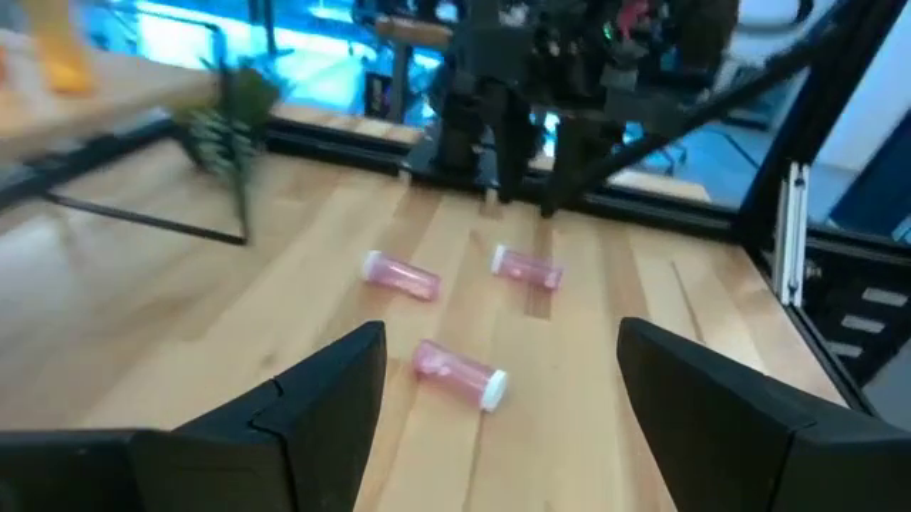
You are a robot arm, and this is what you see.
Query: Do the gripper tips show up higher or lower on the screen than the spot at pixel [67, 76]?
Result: lower
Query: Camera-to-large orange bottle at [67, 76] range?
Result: 257mm
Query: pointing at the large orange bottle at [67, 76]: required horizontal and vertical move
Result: 232mm to the left, then 65mm up
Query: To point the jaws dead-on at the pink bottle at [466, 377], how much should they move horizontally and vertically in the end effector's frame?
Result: 7mm to the left, then 119mm down
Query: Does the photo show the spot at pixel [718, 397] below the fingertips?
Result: yes
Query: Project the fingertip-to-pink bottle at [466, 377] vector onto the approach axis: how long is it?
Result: 160mm
